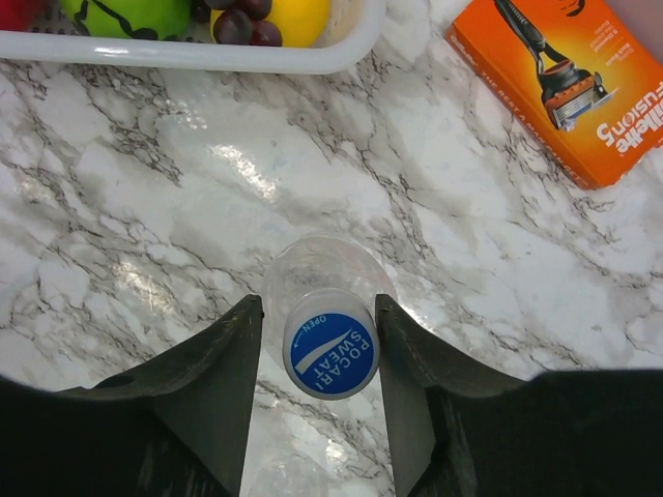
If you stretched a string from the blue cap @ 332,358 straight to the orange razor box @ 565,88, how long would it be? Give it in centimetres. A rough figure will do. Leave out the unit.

31

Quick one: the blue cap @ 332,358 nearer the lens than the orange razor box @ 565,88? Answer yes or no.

Yes.

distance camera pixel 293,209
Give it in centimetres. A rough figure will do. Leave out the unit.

33

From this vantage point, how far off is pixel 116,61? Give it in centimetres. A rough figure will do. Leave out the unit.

21

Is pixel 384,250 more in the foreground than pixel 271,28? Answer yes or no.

No.

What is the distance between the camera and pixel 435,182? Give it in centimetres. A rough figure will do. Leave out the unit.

33

